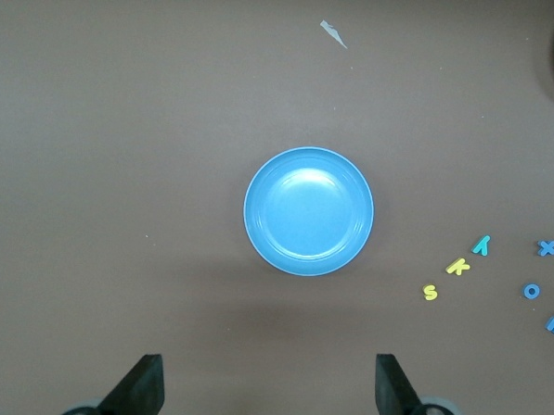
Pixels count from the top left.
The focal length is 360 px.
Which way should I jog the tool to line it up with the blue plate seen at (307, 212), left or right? From what I can see, right.
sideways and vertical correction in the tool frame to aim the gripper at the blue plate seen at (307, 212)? It's 1.3 inches right and 1.9 inches up in the gripper's frame.
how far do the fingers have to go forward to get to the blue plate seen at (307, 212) 16.0 inches.
